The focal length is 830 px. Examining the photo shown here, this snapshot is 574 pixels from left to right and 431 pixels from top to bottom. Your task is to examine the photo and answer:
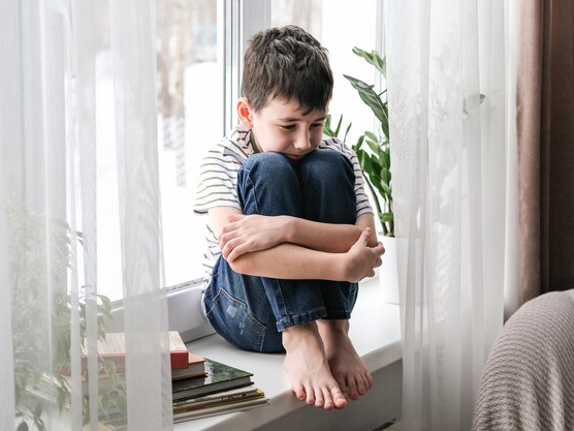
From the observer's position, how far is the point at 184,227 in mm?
1885

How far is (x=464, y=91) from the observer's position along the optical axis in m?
1.74

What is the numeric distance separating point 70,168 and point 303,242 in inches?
21.5

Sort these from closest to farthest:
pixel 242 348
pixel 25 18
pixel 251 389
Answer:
pixel 25 18 < pixel 251 389 < pixel 242 348

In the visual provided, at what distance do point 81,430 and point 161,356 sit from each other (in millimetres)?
156

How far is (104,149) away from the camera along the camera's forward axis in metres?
1.08

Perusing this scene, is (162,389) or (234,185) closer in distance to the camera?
(162,389)

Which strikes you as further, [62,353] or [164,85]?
[164,85]

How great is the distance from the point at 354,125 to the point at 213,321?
88 cm

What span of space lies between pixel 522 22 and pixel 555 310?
0.79 meters

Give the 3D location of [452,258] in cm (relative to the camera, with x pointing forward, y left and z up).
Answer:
(172, -34, -9)

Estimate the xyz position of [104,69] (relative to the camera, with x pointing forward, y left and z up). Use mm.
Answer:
(1076, 235, 188)

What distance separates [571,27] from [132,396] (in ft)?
5.40

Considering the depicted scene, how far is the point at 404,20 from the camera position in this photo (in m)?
1.61

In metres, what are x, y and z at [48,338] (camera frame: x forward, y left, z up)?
(1.05, 0.30, -0.16)

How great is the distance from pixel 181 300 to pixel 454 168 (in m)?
0.63

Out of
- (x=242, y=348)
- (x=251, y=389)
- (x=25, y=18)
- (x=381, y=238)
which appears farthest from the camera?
(x=381, y=238)

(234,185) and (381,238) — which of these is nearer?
(234,185)

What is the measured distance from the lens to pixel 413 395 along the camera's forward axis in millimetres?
1677

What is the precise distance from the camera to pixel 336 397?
4.62 feet

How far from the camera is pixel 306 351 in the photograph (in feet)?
4.87

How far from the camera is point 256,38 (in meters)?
1.62

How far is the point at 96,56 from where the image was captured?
41.7 inches
